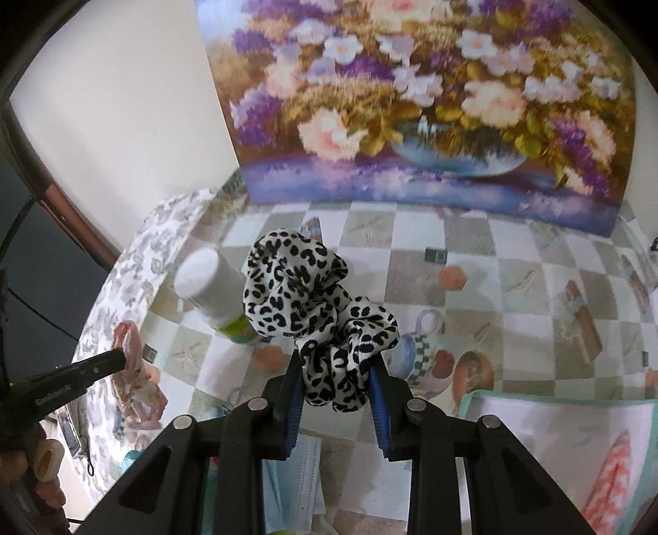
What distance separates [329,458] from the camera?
18.1 centimetres

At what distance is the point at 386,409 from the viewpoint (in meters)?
0.075

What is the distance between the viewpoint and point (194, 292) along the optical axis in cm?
17.3

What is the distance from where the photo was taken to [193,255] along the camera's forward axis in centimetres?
19.5

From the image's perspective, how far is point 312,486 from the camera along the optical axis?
148 millimetres

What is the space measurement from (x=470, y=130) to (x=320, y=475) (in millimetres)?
370

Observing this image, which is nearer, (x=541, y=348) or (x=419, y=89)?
(x=541, y=348)

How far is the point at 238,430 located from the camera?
62 millimetres

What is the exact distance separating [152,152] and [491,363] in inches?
29.77

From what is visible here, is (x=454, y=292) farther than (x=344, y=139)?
No

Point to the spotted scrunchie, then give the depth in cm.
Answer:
(317, 305), 11.8 cm

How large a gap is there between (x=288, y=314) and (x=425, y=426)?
7.0cm

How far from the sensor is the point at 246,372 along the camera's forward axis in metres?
0.240

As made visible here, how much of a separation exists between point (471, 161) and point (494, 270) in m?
0.134

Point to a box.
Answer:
(555, 445)

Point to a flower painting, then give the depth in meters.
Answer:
(432, 103), 0.208 meters

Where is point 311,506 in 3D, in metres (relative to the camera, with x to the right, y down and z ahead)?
(-0.016, 0.161, 0.136)

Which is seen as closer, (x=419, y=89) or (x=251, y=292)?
(x=251, y=292)

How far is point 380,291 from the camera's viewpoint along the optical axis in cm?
25.4

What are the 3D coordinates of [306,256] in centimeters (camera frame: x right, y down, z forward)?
(-1.2, -1.5, 11.5)

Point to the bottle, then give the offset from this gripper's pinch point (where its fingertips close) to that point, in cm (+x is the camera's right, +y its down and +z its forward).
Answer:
[214,288], offset (-9.3, -3.7, 5.2)

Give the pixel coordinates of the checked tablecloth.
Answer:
(514, 280)
